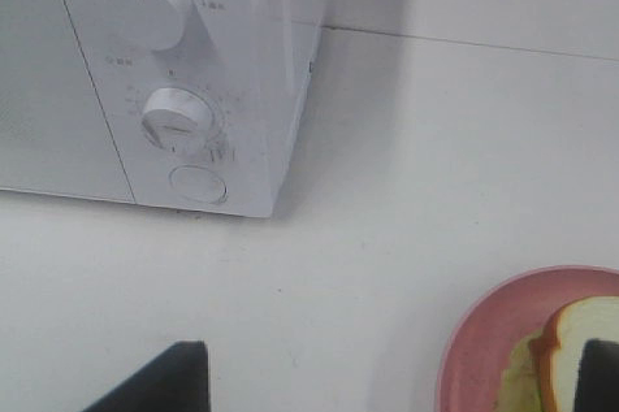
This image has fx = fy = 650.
Q1. wrist camera: gripper needs up or down to point at the round button at pixel column 148, row 0?
A1. Up.

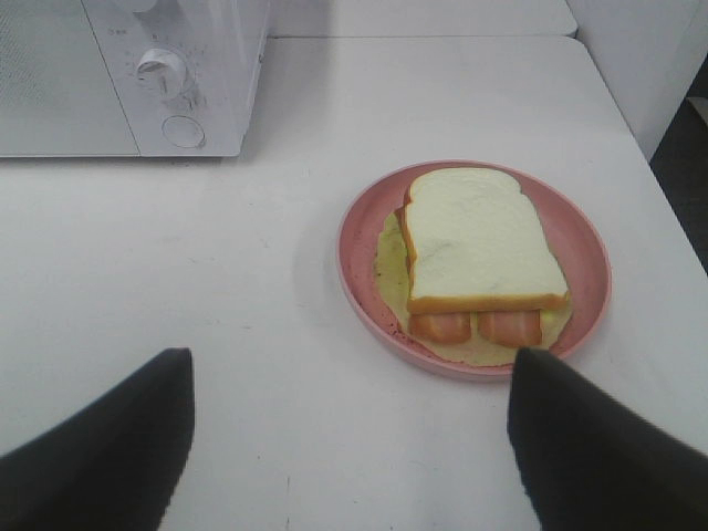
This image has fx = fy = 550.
Q2. wrist camera: gripper needs up or down to point at the microwave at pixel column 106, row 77?
A2. Up.

